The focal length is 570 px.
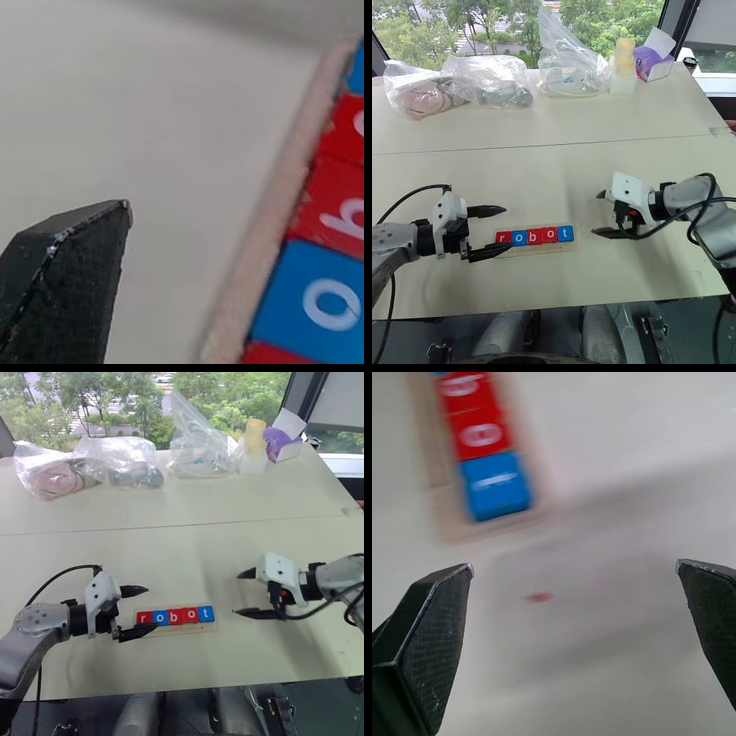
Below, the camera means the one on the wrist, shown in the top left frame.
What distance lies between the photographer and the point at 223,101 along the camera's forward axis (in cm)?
19.6

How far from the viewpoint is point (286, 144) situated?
18.3cm

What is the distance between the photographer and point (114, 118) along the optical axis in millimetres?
190

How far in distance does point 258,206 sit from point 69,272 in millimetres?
96

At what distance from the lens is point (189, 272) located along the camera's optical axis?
155 millimetres

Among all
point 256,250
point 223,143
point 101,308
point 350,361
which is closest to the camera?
point 101,308

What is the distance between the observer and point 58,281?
7.7 cm

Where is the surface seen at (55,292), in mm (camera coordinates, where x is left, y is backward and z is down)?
(16, -75, 14)

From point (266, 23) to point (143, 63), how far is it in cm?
5.3

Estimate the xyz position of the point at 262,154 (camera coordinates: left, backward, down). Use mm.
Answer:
(-26, -181, -9)

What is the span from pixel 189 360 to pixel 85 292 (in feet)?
0.211

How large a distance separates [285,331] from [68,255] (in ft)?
0.236

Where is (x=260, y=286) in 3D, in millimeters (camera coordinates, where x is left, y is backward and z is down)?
(-21, -146, 27)

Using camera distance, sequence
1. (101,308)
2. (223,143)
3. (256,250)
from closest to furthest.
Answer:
(101,308), (256,250), (223,143)

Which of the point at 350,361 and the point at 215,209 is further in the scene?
the point at 215,209

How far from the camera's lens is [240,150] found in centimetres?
18.2

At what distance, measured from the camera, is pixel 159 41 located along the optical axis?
0.703 ft

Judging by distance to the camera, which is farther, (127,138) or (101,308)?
(127,138)

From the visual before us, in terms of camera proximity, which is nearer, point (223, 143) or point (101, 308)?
point (101, 308)

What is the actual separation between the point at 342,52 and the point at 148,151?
85 mm

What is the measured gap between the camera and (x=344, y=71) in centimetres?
20.0

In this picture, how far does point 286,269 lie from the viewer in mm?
145
